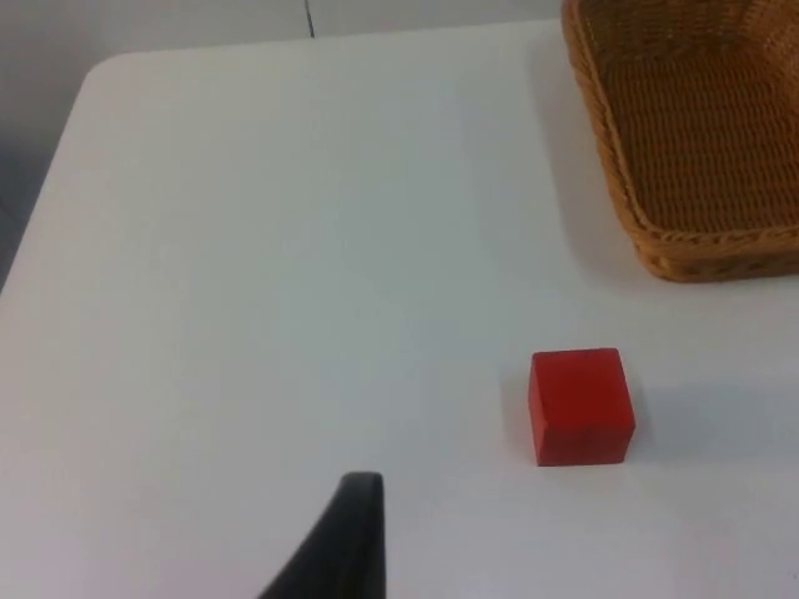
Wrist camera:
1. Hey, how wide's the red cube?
The true width of the red cube is 2.3 inches.
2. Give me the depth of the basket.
The distance between the camera and the basket comes out to 18.1 inches.
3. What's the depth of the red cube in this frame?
The distance from the camera to the red cube is 16.1 inches.
